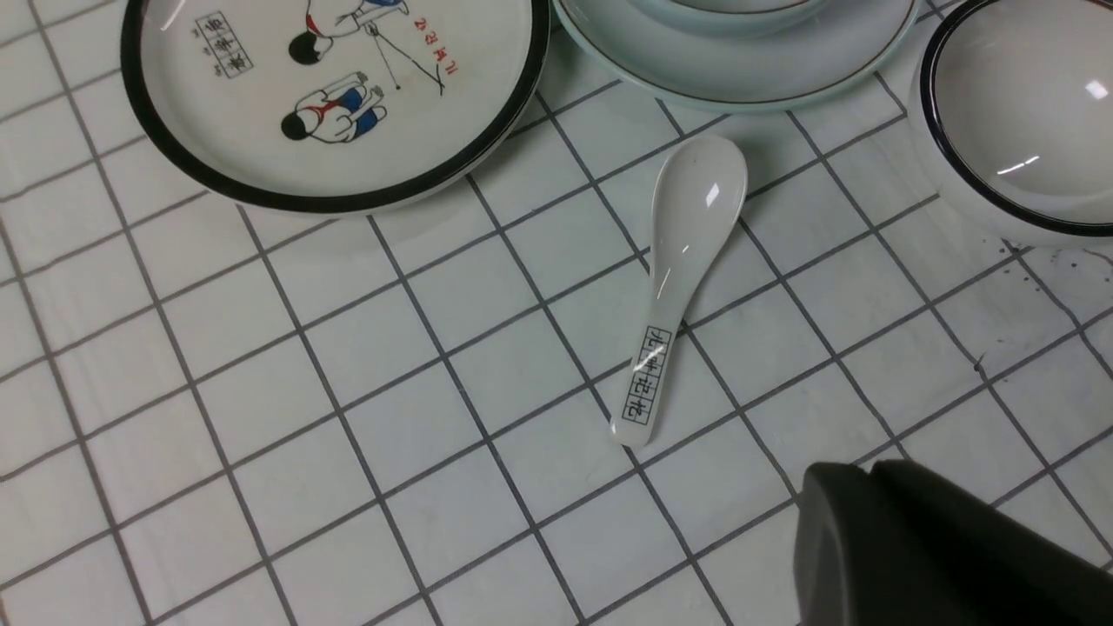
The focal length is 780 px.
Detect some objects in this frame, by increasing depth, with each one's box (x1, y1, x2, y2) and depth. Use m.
white bowl black rim: [918, 0, 1113, 237], 0.313 m
white ceramic spoon: [610, 136, 748, 448], 0.329 m

